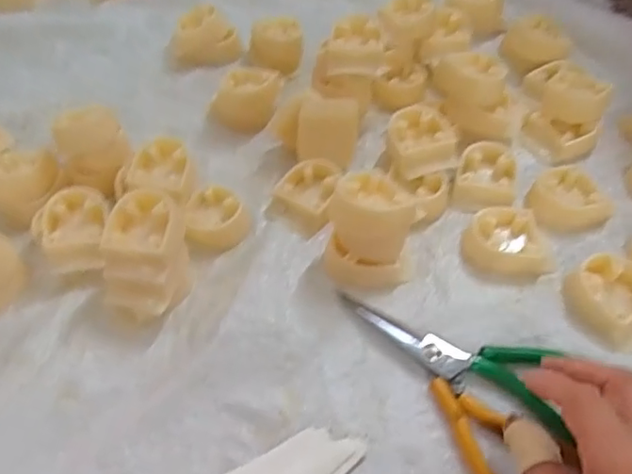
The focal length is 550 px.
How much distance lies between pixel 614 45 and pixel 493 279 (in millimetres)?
302

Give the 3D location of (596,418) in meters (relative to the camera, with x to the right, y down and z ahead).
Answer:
(0.127, 0.083, 0.263)

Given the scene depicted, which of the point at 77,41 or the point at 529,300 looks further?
the point at 77,41

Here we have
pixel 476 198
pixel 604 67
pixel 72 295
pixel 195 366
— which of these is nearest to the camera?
pixel 195 366

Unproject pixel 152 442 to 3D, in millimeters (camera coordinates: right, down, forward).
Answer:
(-98, 123, 326)

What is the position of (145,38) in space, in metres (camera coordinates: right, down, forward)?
(-0.188, -0.219, 0.590)

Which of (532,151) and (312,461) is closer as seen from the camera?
(312,461)

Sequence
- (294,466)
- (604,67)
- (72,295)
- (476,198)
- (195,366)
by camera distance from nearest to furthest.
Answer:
(294,466)
(195,366)
(72,295)
(476,198)
(604,67)

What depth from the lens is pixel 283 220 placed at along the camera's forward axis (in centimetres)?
42.9

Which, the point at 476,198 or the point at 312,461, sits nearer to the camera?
the point at 312,461

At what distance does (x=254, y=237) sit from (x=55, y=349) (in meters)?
0.162

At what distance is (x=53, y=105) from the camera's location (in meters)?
0.539

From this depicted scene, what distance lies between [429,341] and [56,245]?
0.263 metres

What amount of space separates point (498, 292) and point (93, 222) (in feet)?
0.994

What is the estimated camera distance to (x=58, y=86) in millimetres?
561

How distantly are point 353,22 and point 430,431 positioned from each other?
0.328 metres

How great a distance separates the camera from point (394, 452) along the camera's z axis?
32.6 cm

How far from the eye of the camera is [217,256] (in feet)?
1.371

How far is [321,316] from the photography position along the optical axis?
38.1cm

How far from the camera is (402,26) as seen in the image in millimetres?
521

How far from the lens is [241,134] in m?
0.502

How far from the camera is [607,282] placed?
393 mm

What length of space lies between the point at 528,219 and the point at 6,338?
380 millimetres
